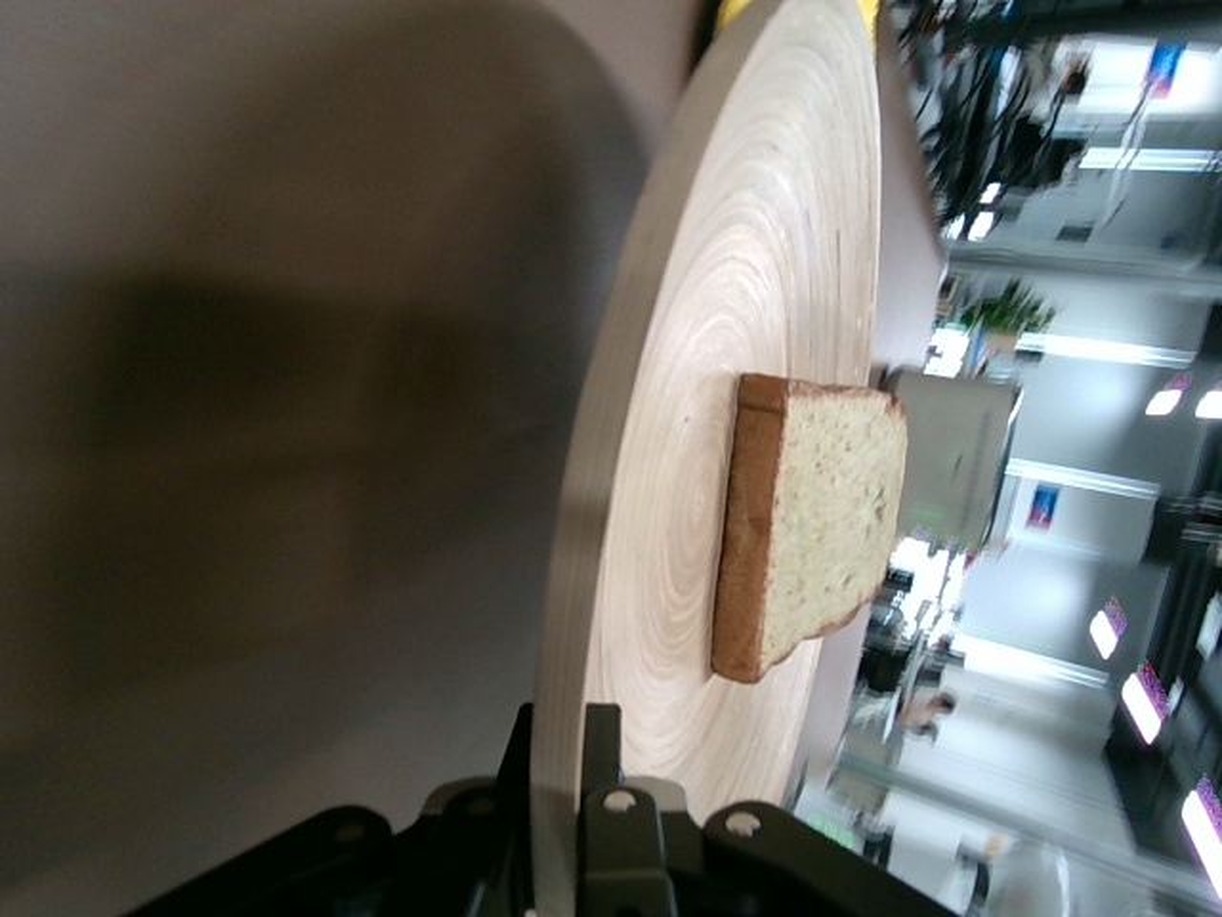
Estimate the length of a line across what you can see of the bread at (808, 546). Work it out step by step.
Physical size ≈ 10.9 cm
Endpoints: (797, 647), (826, 385)
Size in pixels = √((826 - 797)² + (647 - 385)²) = 264 px
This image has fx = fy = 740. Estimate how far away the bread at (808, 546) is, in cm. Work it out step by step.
Distance = focal length × physical size / size in pixels = 740 × 10.9 / 264 = 30.6 cm
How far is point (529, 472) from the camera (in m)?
0.26
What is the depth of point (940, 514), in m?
1.02
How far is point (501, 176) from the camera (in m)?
0.21
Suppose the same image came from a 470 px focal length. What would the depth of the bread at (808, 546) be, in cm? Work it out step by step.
Distance = focal length × physical size / size in pixels = 470 × 10.9 / 264 = 19.4 cm
